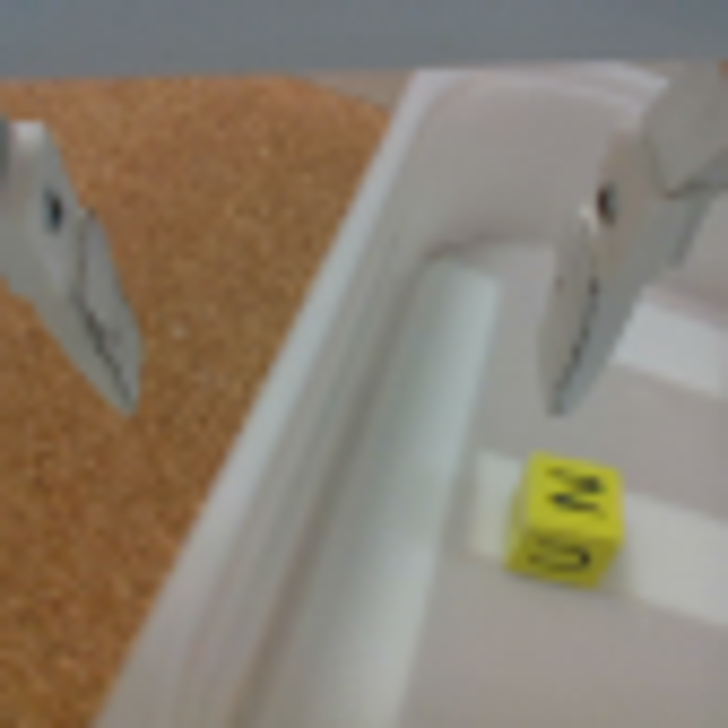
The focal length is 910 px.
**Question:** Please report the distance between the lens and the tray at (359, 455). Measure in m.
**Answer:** I'd estimate 0.378 m.

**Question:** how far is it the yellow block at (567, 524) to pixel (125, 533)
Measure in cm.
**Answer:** Roughly 16.2 cm in a straight line.

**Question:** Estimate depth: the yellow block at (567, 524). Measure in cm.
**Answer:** Roughly 33.7 cm from the viewpoint.

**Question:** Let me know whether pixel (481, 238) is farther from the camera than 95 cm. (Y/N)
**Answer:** N.

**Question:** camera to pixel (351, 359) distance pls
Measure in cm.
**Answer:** Maybe 35.8 cm.

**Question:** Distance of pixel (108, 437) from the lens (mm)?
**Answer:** I'd say 357 mm.

